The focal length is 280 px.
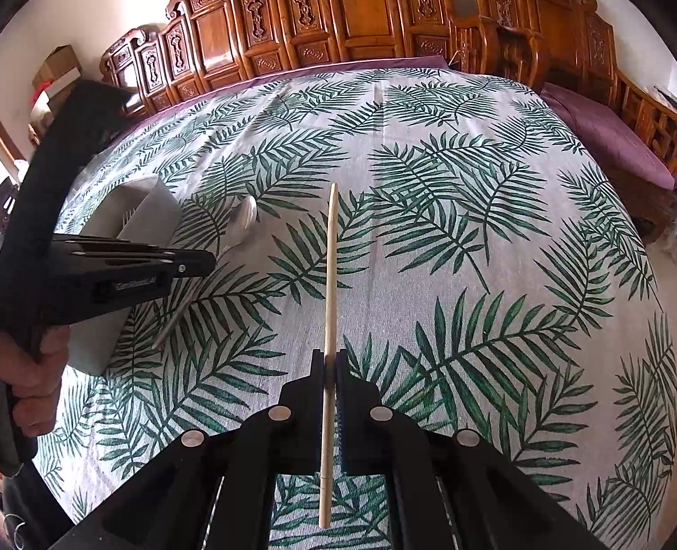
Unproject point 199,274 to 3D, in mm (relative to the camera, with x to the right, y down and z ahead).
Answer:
(-95, -2, 175)

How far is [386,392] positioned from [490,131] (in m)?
0.310

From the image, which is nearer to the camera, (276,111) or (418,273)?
(418,273)

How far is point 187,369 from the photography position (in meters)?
0.163

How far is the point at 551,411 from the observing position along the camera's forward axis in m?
0.111

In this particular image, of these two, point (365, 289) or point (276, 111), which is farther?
point (276, 111)

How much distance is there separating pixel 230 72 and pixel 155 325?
1323mm

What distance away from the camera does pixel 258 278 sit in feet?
0.642

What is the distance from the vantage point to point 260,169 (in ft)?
0.911

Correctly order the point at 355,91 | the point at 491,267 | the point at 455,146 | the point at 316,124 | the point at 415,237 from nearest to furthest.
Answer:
1. the point at 491,267
2. the point at 415,237
3. the point at 455,146
4. the point at 316,124
5. the point at 355,91

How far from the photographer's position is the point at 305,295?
18.1 centimetres

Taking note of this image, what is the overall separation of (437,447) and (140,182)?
0.343 metres

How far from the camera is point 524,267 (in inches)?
6.50

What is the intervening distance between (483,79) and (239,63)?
3.586ft

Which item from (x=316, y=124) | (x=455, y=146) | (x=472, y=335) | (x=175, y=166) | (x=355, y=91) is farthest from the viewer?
(x=355, y=91)

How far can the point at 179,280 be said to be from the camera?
21.0cm

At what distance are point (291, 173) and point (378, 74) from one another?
32.6cm

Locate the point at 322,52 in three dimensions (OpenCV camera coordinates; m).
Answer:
(-0.055, -0.919, 0.876)

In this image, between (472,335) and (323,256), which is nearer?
(472,335)

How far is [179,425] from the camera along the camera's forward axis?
14.1 cm

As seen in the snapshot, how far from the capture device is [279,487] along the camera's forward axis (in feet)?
0.379

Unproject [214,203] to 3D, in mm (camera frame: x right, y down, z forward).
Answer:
(-127, -75, 260)

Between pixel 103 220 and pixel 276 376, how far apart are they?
291 millimetres
